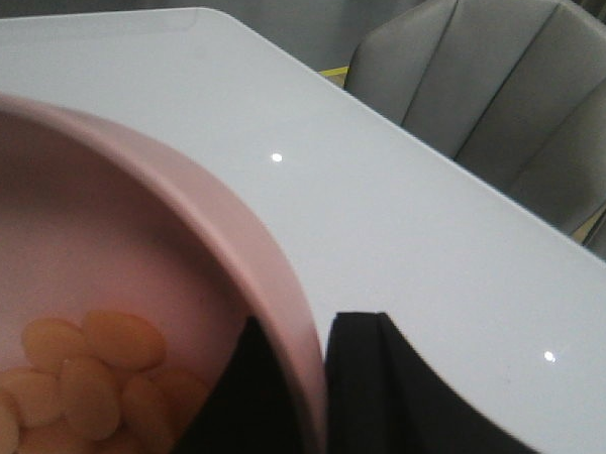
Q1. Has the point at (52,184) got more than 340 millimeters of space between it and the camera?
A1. no

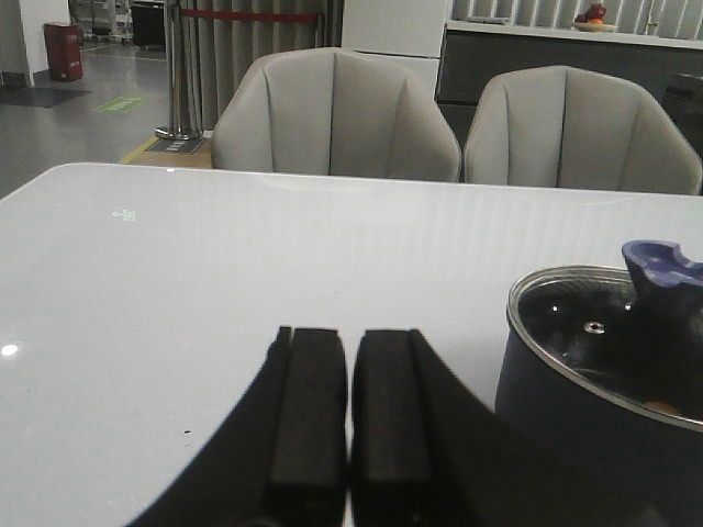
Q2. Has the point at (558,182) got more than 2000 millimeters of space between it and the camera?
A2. no

